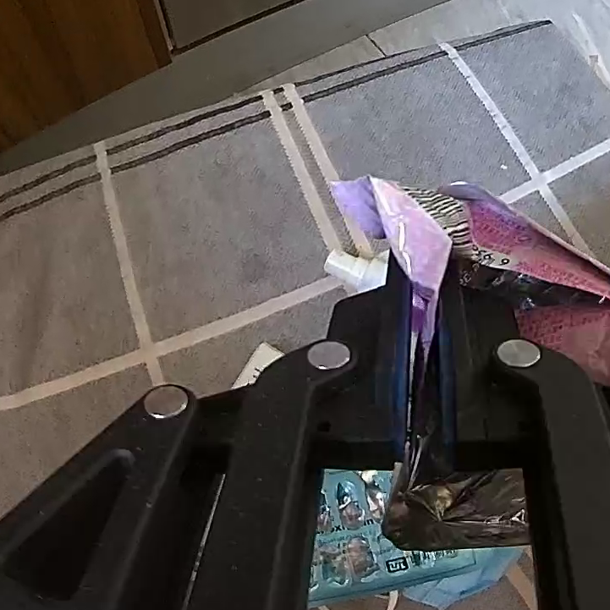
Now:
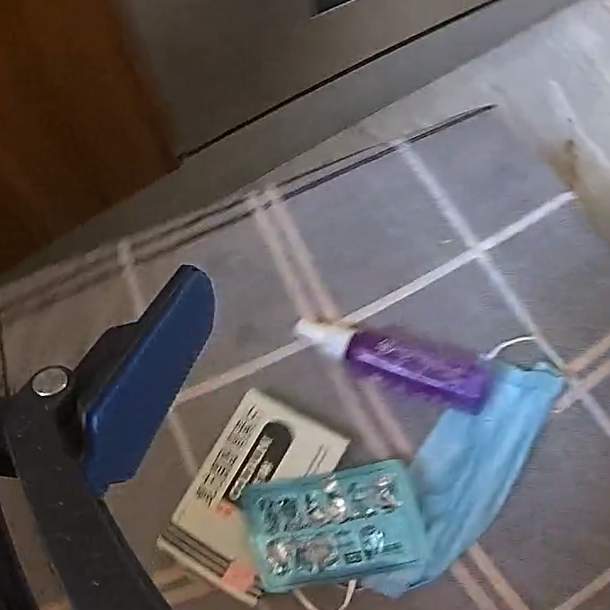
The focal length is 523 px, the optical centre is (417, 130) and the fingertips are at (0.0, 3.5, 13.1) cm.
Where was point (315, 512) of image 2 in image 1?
[350, 508]
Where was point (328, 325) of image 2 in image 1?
[365, 260]
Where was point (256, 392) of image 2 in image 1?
[269, 345]
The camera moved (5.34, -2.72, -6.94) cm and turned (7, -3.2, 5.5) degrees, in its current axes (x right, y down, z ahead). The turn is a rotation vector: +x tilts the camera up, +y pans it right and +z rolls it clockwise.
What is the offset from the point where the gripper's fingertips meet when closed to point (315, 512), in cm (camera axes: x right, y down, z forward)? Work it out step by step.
In image 1: (350, 508)
Lens distortion: too large to triangulate
Depth: about 22.9 cm
Right of the camera: about -5.6 cm
Down from the camera: about 21.2 cm
Offset = (right, down, depth) - fingertips = (-5.6, 21.2, 22.9) - (0.0, 3.5, 13.1) = (-5.6, 17.7, 9.8) cm
Between the fingers? no
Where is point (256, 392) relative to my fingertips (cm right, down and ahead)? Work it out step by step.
In image 1: (269, 345)
Lens distortion: too large to triangulate
Depth: about 28.4 cm
Right of the camera: about -10.0 cm
Down from the camera: about 16.3 cm
Offset = (right, down, depth) - fingertips = (-10.0, 16.3, 28.4) - (0.0, 3.5, 13.1) = (-10.0, 12.8, 15.3) cm
Between the fingers? no
